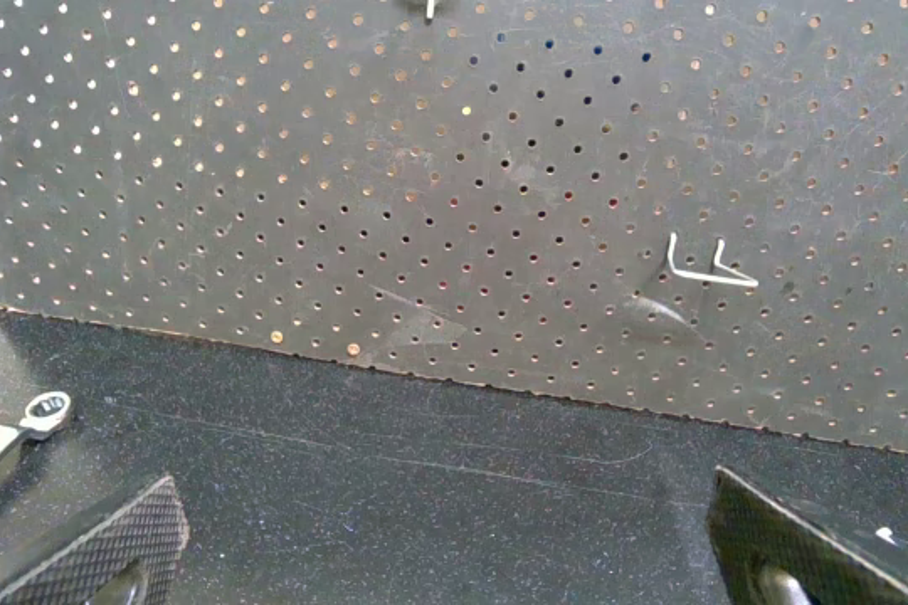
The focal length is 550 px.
**Question:** how far is the pegboard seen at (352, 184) away from the gripper tips
**Answer:** Approximately 10.0 inches

**Question:** How far should the end effector advance along its axis to be level with the wrench?
**Answer:** Approximately 5.8 inches

**Question:** right of the claw: the wrench? Reply YES or NO.
**Answer:** NO

